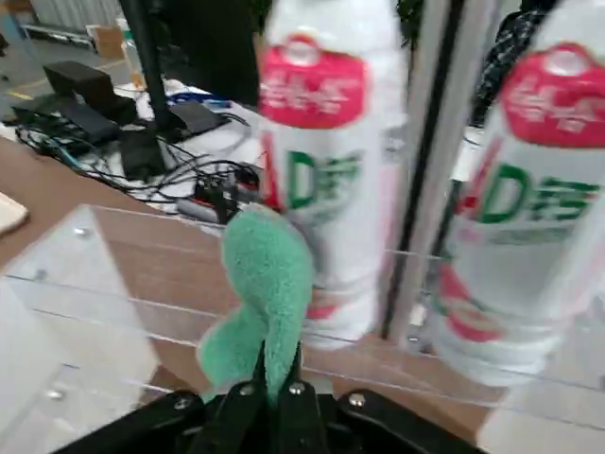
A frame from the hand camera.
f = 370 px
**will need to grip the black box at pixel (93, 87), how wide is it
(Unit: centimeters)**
8.7 centimetres

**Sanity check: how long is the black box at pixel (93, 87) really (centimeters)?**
26.7 centimetres

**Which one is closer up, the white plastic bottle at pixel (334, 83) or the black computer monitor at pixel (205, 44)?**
the white plastic bottle

